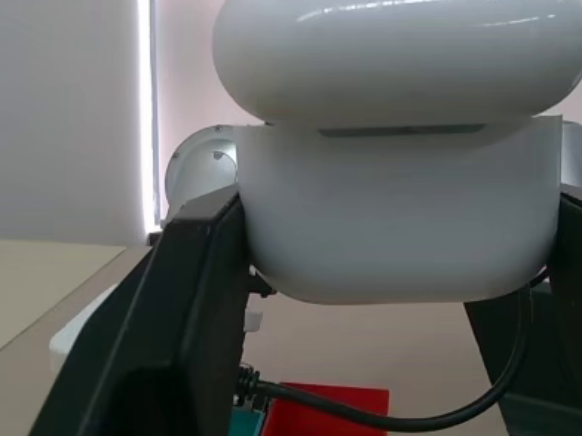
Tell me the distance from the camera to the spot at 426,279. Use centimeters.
The spot at 426,279 sits about 8.8 cm away.
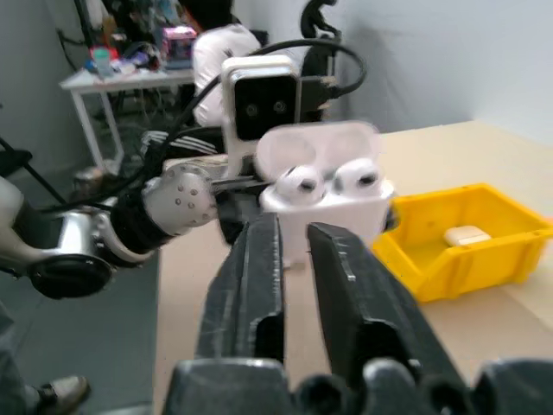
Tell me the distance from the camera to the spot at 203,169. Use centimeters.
The spot at 203,169 sits about 27.1 cm away.
